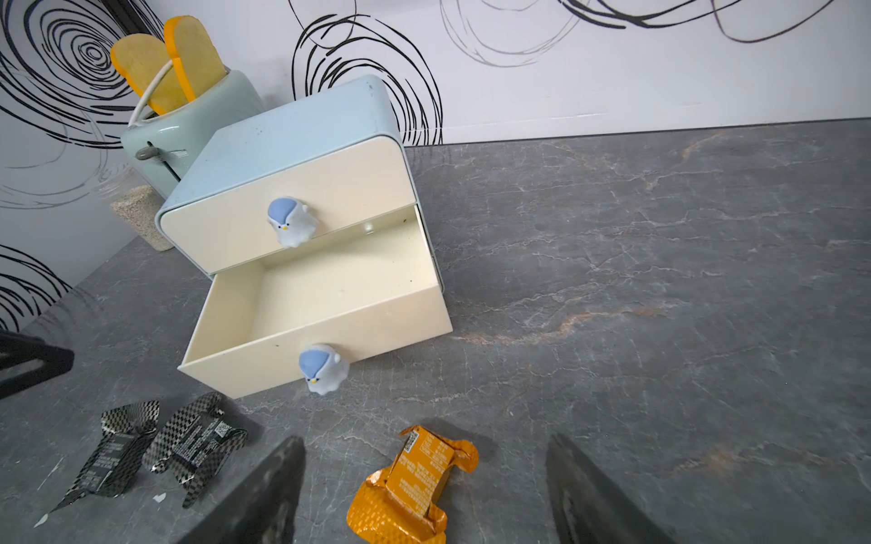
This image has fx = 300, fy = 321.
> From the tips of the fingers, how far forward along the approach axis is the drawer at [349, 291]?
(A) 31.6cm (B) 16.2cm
(B)
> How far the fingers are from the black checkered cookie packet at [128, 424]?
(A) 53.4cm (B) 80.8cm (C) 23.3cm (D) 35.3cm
(D)
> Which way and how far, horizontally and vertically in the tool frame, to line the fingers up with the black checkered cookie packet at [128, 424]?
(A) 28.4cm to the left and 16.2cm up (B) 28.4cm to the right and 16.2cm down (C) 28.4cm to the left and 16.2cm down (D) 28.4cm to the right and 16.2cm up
(C)
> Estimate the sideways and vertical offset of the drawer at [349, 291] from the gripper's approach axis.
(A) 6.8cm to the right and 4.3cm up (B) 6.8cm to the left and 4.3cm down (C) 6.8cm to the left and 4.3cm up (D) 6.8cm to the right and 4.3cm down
(B)
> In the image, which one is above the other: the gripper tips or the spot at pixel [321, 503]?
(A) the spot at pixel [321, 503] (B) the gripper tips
(B)
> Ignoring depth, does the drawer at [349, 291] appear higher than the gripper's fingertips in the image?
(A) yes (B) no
(A)
